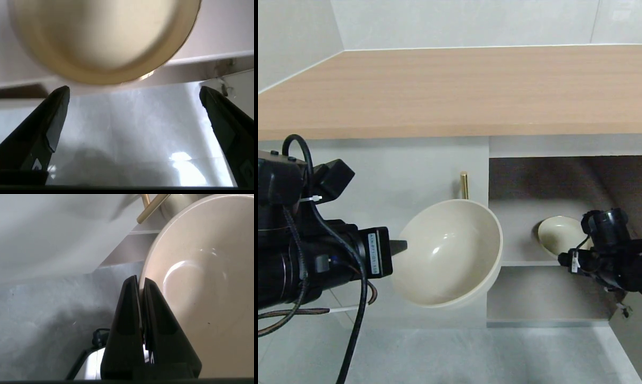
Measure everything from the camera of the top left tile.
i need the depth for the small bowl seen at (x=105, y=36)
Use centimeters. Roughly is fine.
Approximately 15 cm
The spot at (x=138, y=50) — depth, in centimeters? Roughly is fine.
Approximately 15 cm
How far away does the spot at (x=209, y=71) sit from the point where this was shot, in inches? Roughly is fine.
Approximately 15 in
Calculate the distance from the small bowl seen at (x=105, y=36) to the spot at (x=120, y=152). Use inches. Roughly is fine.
Approximately 18 in
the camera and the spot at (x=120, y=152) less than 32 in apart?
Yes
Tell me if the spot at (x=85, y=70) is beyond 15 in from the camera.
No
